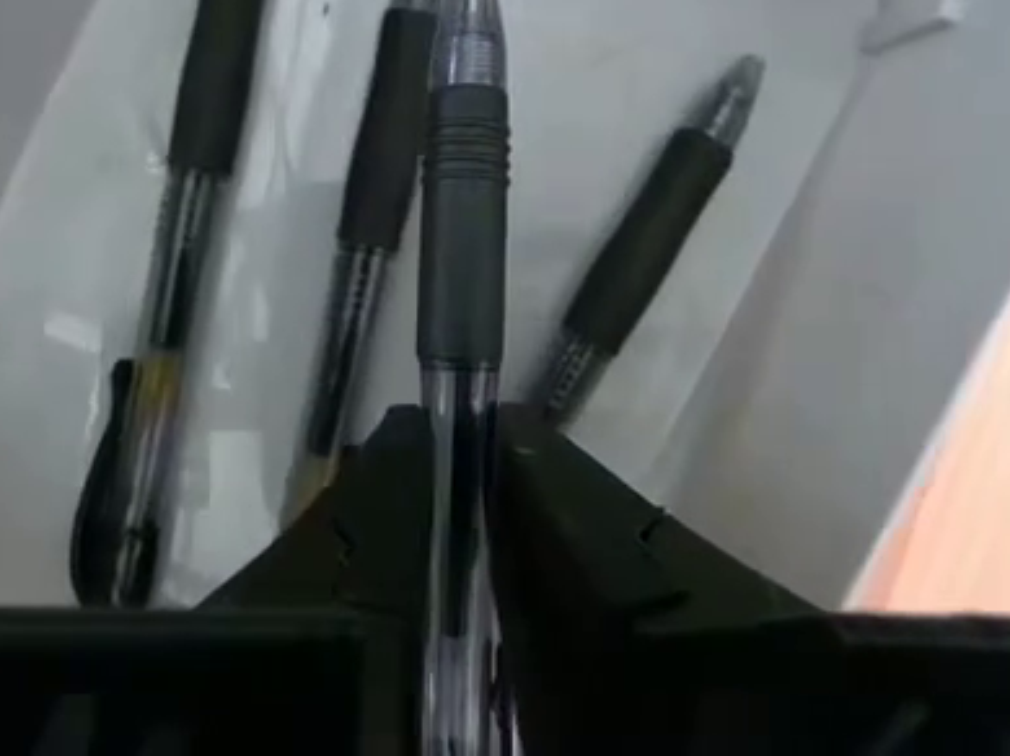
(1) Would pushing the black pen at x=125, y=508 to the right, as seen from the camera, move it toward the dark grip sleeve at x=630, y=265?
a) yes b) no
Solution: a
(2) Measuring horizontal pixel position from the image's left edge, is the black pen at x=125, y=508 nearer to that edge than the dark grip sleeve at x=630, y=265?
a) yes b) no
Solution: a
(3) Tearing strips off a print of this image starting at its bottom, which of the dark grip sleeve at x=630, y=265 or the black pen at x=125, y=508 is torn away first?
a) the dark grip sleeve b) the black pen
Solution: b
